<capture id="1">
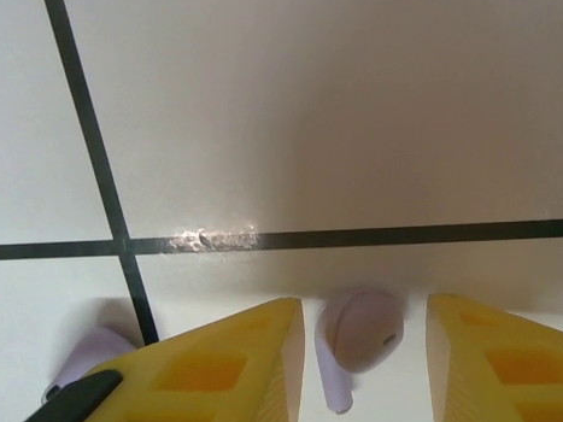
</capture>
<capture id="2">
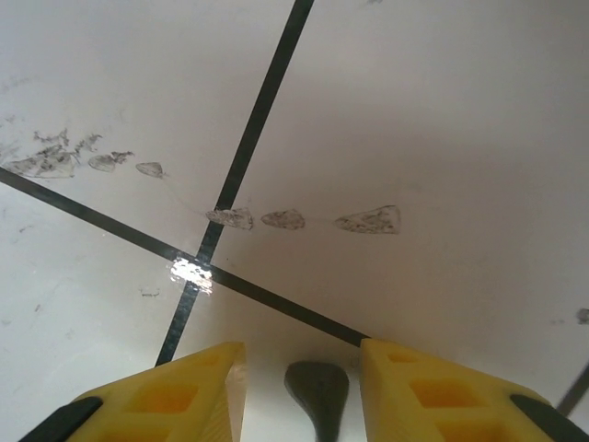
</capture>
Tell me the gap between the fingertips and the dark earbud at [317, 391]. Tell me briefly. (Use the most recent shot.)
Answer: It measures 0.009 m.
